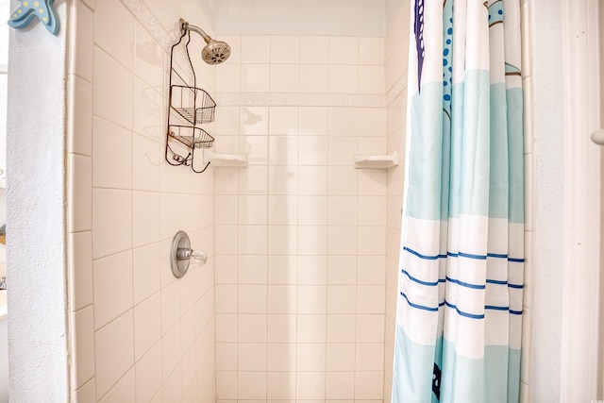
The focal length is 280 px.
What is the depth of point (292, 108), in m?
1.33
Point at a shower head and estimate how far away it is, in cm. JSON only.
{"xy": [211, 45], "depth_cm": 97.9}
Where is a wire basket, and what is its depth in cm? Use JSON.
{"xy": [192, 98], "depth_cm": 109.7}
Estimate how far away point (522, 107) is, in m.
0.66
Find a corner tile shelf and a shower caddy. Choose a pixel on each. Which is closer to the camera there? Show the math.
Corner tile shelf: at (377, 161), depth: about 123.1 cm
Shower caddy: at (188, 112), depth: about 100.2 cm
Compare the depths: 100.2 < 123.1
Closer: shower caddy
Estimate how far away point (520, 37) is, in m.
0.67
